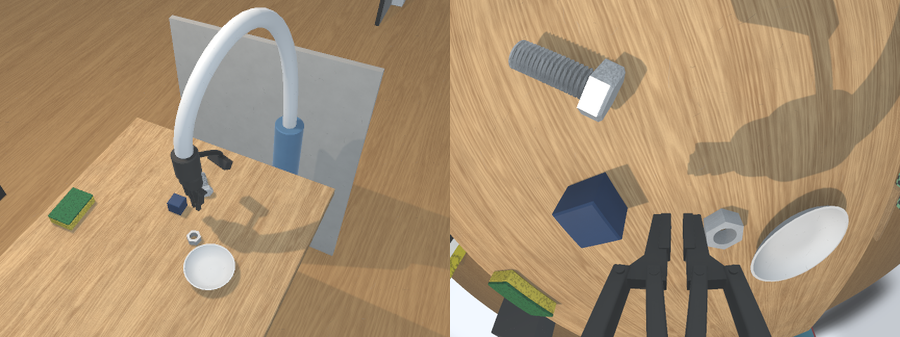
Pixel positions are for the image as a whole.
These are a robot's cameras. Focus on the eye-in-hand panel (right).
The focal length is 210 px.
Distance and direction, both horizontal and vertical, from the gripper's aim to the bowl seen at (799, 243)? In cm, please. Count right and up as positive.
14.4, -9.6
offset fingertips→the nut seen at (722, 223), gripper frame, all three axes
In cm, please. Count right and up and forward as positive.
3.6, -3.5, 3.2
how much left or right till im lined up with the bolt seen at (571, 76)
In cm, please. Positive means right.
-5.6
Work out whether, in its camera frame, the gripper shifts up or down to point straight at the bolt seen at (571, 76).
up
